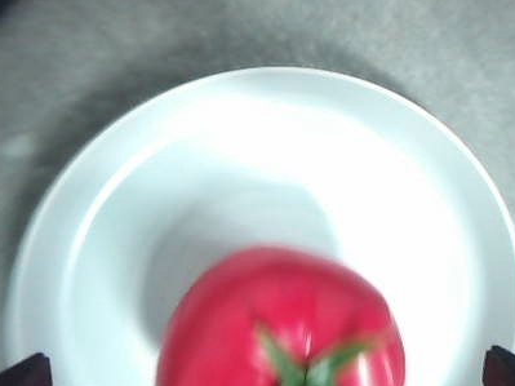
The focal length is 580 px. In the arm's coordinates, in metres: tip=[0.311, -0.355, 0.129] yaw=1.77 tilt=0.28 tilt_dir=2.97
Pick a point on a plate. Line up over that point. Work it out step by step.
Plate: pixel (429, 193)
Spot straight below the gripper: (260, 320)
Gap right in the image ≈ 0.066 m
Gap up in the image ≈ 0.032 m
Image right, in the arm's axes = (cos(yaw), sin(yaw)) = (cos(1.77), sin(1.77)) = (-0.198, 0.980)
Image up, in the arm's axes = (-sin(yaw), cos(yaw)) = (-0.980, -0.198)
Move = gap right × image right + gap up × image up = 0.066 × (-0.198, 0.980) + 0.032 × (-0.980, -0.198) = (-0.044, 0.058) m
New position = tip + move = (0.311, -0.355) + (-0.044, 0.058) = (0.267, -0.297) m
Length of the move = √((-0.044)² + 0.058²) = 0.073 m
Lined up to begin with (within 0.02 m)? 0.073 ≥ 0.02, so no
